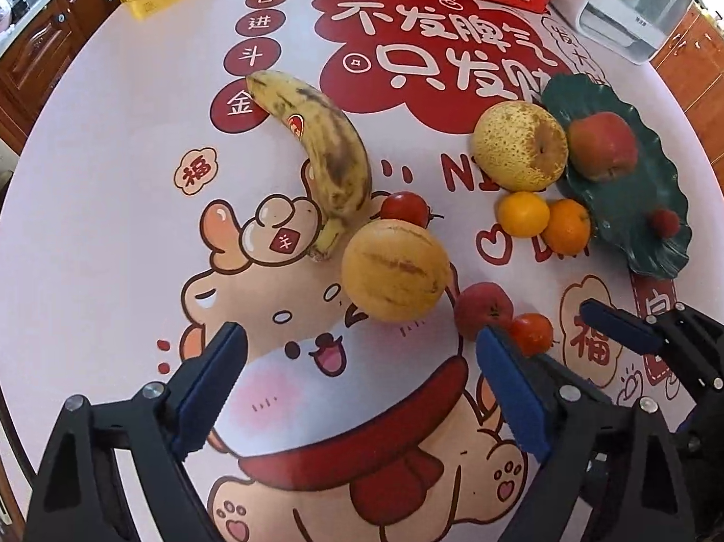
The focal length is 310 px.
The yellow melon-like fruit has a depth from the camera of 13.3 cm.
In the real scene, the banana located at column 323, row 147 and the yellow melon-like fruit located at column 395, row 277 are separated by 8.9 cm, point to point.
